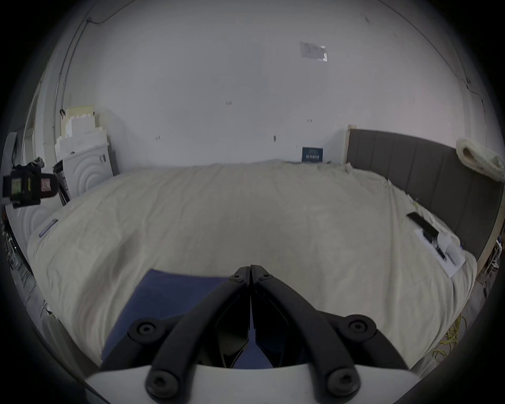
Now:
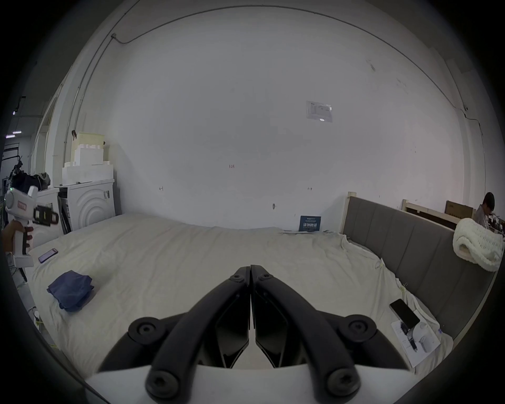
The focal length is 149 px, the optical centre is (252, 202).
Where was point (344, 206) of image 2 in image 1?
[345, 139]
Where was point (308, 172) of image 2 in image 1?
[307, 105]
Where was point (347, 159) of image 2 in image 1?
[345, 94]
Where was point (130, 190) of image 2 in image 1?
[125, 149]
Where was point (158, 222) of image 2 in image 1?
[158, 169]
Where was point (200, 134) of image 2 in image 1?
[193, 77]
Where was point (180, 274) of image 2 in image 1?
[185, 195]
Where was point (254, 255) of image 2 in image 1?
[260, 176]
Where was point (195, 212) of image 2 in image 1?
[194, 153]
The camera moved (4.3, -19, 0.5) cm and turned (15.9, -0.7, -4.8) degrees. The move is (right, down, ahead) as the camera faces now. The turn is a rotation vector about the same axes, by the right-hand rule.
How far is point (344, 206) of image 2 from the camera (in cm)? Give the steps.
In image 1: (345, 139)
Lens distortion: too large to triangulate
Depth by eye ~ 106.6 cm
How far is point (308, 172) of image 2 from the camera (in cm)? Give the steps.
In image 1: (307, 105)
Lens distortion: too large to triangulate
Depth by eye ~ 108.2 cm
